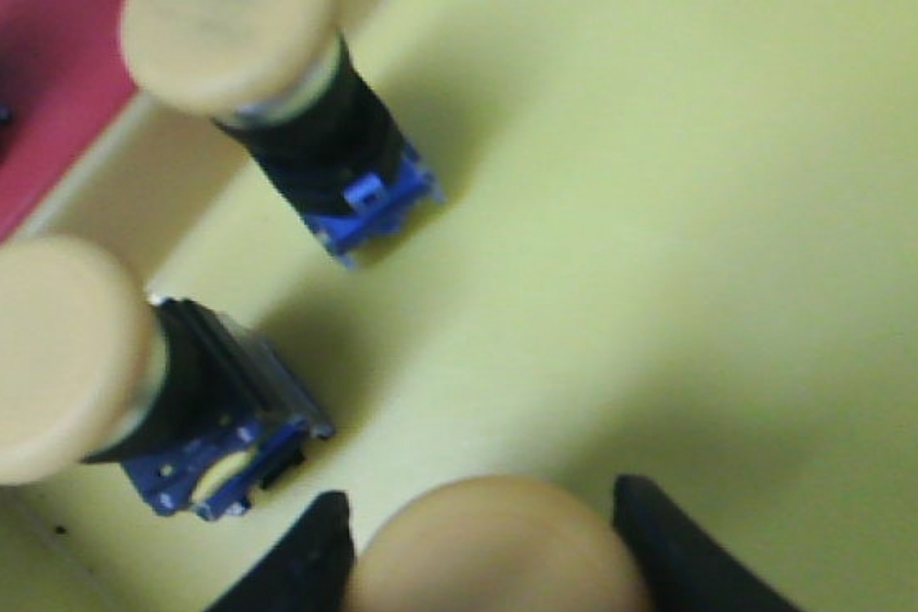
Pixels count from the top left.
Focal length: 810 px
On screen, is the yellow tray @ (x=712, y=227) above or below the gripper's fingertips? above
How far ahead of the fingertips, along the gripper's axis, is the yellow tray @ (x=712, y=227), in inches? roughly 3.3 inches
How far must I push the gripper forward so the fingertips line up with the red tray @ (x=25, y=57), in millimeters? roughly 149 millimeters
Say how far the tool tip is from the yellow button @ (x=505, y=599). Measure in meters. roughly 0.028 meters
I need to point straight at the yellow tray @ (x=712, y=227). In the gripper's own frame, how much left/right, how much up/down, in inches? right: 2.0 inches, then up: 1.0 inches
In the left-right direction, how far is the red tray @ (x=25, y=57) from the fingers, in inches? left: 5.2 inches
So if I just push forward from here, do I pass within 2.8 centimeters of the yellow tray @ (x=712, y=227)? no
